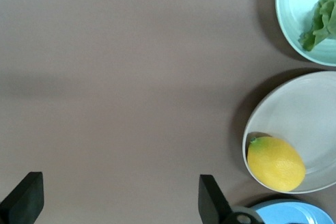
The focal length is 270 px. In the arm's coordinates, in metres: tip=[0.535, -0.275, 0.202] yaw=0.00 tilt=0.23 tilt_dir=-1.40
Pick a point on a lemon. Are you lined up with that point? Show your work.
Lemon: at (276, 164)
Spot straight below the gripper: (123, 85)
Gap right in the picture ~ 0.197 m
Gap up in the picture ~ -0.098 m
Picture right, in the arm's axes = (cos(yaw), sin(yaw)) = (cos(0.00), sin(0.00)) = (1.000, 0.000)
Picture up, in the arm's axes = (-sin(yaw), cos(yaw)) = (0.000, 1.000)
Move = gap right * picture right + gap up * picture up = 0.197 * (1.000, 0.000) + (-0.098) * (0.000, 1.000) = (0.197, -0.098) m
Goal = tip + move = (0.535, -0.275) + (0.197, -0.098) = (0.732, -0.373) m
Distance to move = sqrt(0.197**2 + (-0.098)**2) = 0.220 m
Lined up (within 0.02 m)? 0.220 >= 0.02, so no
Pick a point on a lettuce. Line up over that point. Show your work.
Lettuce: at (334, 15)
Spot straight below the gripper: (123, 85)
Gap right in the picture ~ 0.264 m
Gap up in the picture ~ 0.087 m
Picture right, in the arm's axes = (cos(yaw), sin(yaw)) = (cos(0.00), sin(0.00)) = (1.000, 0.000)
Picture up, in the arm's axes = (-sin(yaw), cos(yaw)) = (0.000, 1.000)
Move = gap right * picture right + gap up * picture up = 0.264 * (1.000, 0.000) + 0.087 * (0.000, 1.000) = (0.264, 0.087) m
Goal = tip + move = (0.535, -0.275) + (0.264, 0.087) = (0.799, -0.188) m
Distance to move = sqrt(0.264**2 + 0.087**2) = 0.278 m
Lined up before the move (within 0.02 m)? 0.278 >= 0.02, so no
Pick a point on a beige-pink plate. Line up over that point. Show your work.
Beige-pink plate: at (323, 118)
Spot straight below the gripper: (123, 85)
Gap right in the picture ~ 0.289 m
Gap up in the picture ~ -0.059 m
Picture right, in the arm's axes = (cos(yaw), sin(yaw)) = (cos(0.00), sin(0.00)) = (1.000, 0.000)
Picture up, in the arm's axes = (-sin(yaw), cos(yaw)) = (0.000, 1.000)
Move = gap right * picture right + gap up * picture up = 0.289 * (1.000, 0.000) + (-0.059) * (0.000, 1.000) = (0.289, -0.059) m
Goal = tip + move = (0.535, -0.275) + (0.289, -0.059) = (0.824, -0.334) m
Distance to move = sqrt(0.289**2 + (-0.059)**2) = 0.295 m
Lined up before the move (within 0.02 m)? 0.295 >= 0.02, so no
